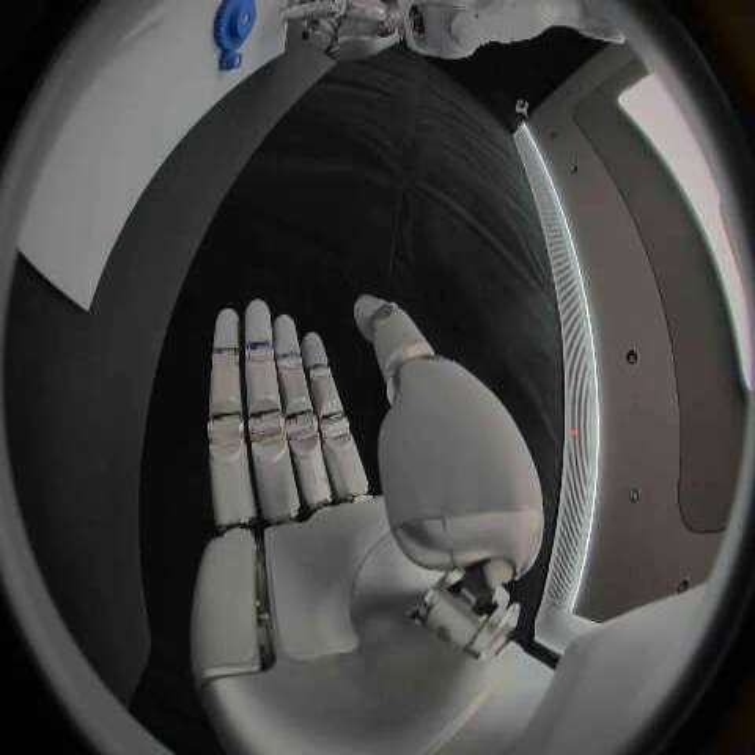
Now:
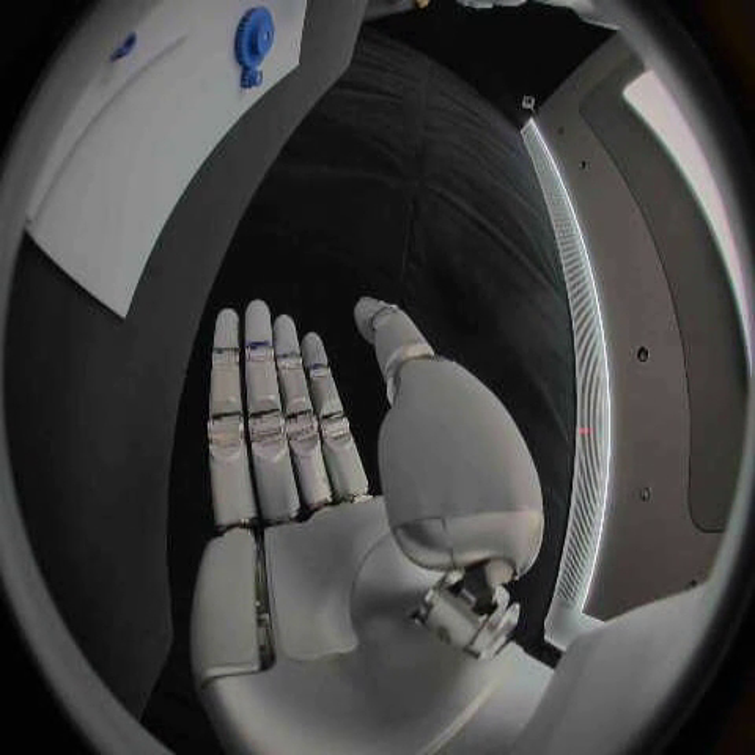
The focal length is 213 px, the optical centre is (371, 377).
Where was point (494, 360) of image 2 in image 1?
[483, 362]
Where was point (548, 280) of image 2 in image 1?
[537, 282]
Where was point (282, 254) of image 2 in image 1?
[265, 249]
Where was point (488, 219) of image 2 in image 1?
[478, 220]
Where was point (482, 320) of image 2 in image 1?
[470, 320]
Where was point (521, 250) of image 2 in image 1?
[510, 252]
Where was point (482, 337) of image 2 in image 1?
[470, 338]
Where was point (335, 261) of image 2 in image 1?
[320, 258]
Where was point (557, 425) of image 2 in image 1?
[546, 427]
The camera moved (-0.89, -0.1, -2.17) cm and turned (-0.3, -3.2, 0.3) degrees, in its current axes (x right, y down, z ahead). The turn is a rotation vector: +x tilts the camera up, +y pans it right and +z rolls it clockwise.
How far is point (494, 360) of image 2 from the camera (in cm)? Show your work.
Same point in image 1: (483, 362)
Lens distortion: too large to triangulate
Depth by eye ≈ 76.6 cm
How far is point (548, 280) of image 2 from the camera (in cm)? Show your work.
Same point in image 1: (537, 282)
Lens distortion: too large to triangulate
Depth by eye ≈ 106.2 cm
